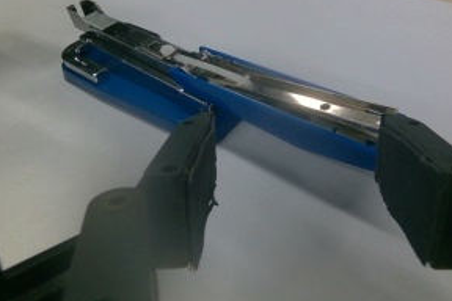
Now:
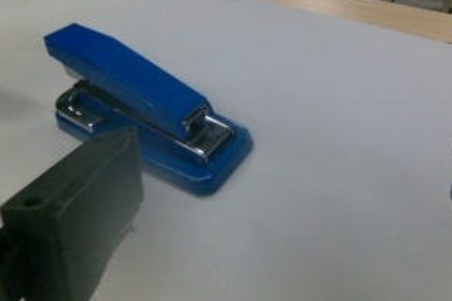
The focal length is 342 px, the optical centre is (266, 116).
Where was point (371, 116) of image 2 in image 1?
[384, 76]
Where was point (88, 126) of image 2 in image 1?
[92, 75]
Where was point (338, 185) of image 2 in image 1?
hidden
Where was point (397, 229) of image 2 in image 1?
hidden
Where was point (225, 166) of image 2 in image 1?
[229, 117]
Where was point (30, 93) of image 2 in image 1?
[39, 47]
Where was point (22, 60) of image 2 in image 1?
[33, 17]
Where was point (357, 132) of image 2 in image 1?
[368, 90]
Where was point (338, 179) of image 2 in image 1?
hidden
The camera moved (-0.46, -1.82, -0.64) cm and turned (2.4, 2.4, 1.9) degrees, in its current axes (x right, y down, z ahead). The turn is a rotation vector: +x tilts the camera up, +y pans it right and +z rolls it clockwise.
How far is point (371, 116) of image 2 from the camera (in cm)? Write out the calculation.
Same point in image 1: (384, 76)
Lens distortion: small
Without the rotation = (384, 76) rotated by (-2.4, -2.4, -1.9) degrees = (367, 87)
Disparity in y = 87 - 116 = -29 px
Pixels from centre = 87 - 116 = -29 px
Depth = (focal length × move down - pixels from centre × move ahead) / disparity = (342 × (-1.82) - (-29) × (-0.64)) / (-29) = (-622.44 - 18.56) / (-29) = -641 / (-29) = 22.1 cm
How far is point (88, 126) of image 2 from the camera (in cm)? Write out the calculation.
Same point in image 1: (92, 75)
Lens distortion: small
Without the rotation = (92, 75) rotated by (-2.4, -2.4, -1.9) degrees = (73, 95)
Disparity in y = 95 - 126 = -31 px
Pixels from centre = 95 - 116 = -21 px
Depth = (focal length × move down - pixels from centre × move ahead) / disparity = (342 × (-1.82) - (-21) × (-0.64)) / (-31) = (-622.44 - 13.44) / (-31) = -635.88 / (-31) = 20.5 cm
